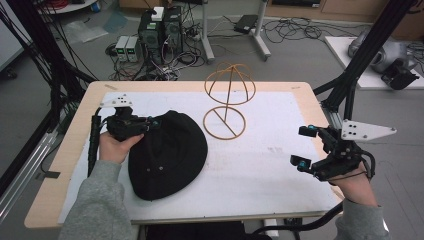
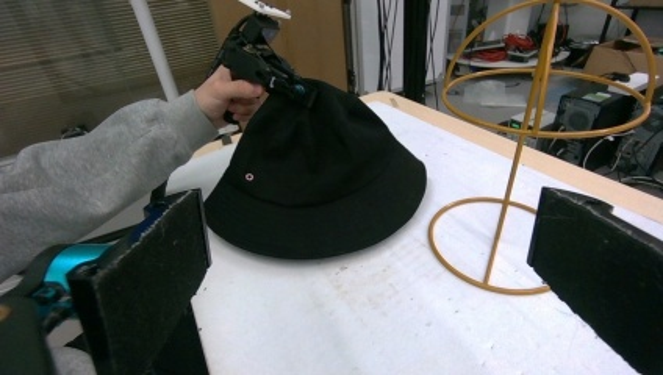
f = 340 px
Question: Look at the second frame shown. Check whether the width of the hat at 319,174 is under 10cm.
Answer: nope

